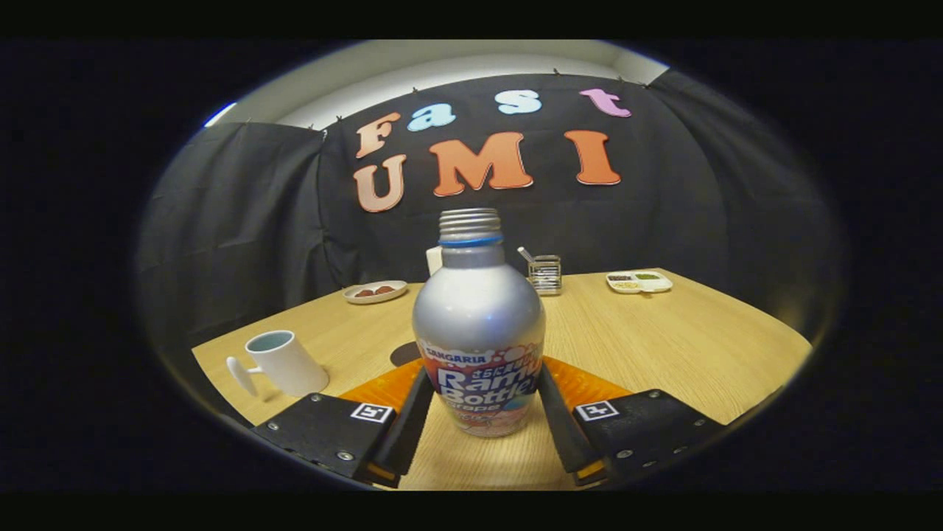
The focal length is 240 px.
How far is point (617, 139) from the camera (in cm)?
69.3
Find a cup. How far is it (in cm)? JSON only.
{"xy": [284, 362], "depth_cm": 19.6}
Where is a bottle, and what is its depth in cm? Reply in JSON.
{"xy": [479, 332], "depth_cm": 9.3}
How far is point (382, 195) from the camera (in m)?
0.995
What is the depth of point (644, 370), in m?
0.211
